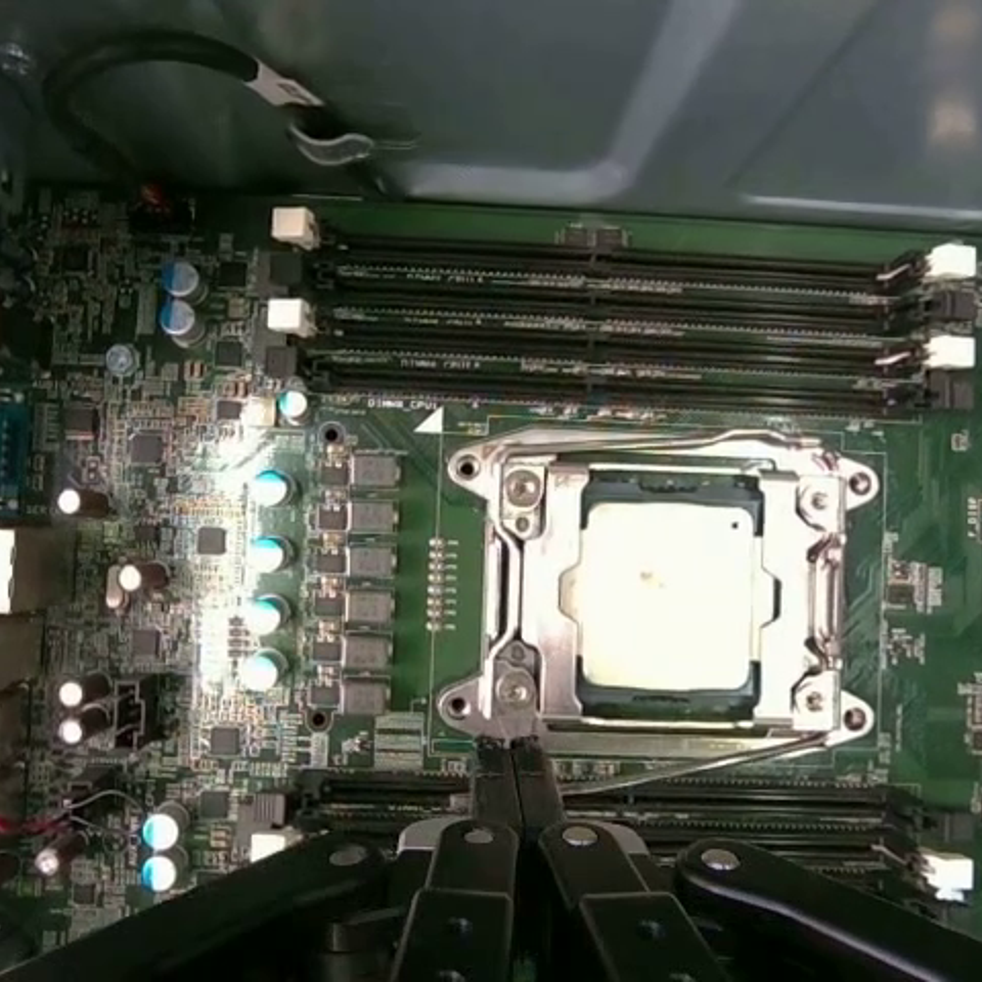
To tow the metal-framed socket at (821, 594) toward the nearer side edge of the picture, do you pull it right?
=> Yes
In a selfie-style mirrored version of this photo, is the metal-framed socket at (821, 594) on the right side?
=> No
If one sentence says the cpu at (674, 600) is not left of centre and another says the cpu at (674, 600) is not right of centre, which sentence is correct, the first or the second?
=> The first
